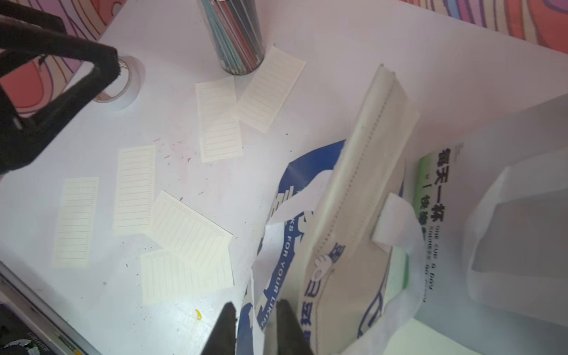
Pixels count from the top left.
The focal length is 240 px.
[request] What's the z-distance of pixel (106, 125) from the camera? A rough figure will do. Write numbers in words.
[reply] sixteen inches
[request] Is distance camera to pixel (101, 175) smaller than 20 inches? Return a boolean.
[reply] true
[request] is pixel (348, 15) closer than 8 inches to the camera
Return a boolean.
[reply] false
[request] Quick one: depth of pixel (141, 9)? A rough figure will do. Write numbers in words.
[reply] eighteen inches
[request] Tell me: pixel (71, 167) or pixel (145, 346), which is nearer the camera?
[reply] pixel (145, 346)
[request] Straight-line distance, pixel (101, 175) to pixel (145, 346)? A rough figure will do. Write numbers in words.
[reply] eleven inches
